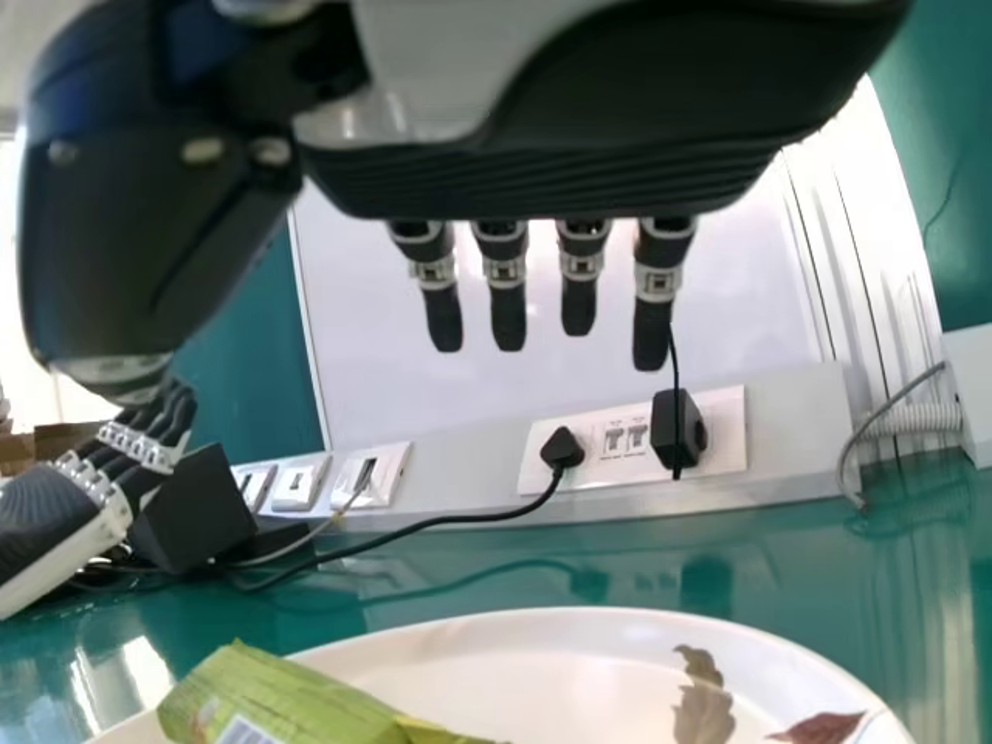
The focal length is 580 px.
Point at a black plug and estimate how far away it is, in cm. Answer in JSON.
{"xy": [563, 453], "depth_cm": 53.1}
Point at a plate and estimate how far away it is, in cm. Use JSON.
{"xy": [583, 675], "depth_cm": 22.3}
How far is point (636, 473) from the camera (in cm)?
49.1
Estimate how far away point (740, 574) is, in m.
0.317
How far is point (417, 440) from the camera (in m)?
0.685
